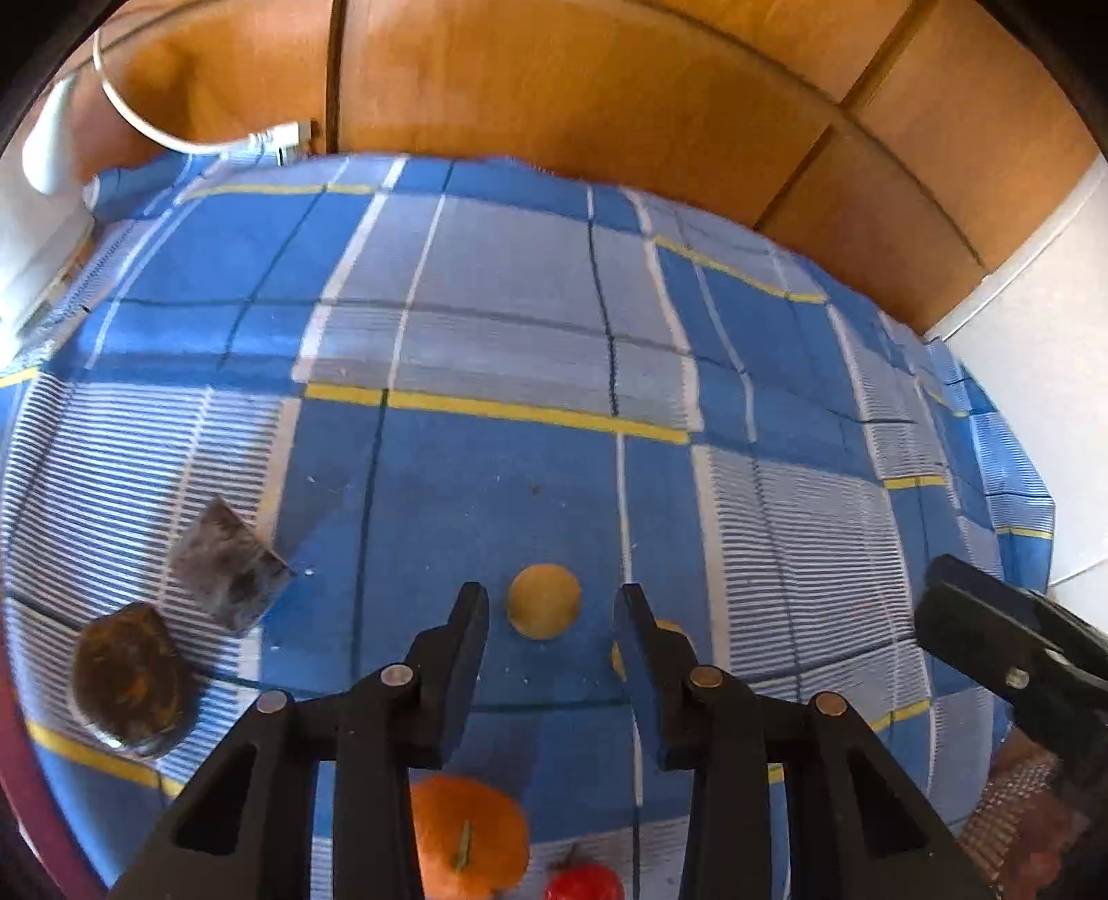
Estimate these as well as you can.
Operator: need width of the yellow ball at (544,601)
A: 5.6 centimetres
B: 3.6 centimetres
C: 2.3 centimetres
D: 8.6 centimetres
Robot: C
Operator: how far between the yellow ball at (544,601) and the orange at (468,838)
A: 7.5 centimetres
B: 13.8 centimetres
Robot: A
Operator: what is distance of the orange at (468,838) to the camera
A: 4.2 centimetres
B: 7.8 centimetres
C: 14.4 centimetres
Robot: B
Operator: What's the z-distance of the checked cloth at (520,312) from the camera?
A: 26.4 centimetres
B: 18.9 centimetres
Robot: B
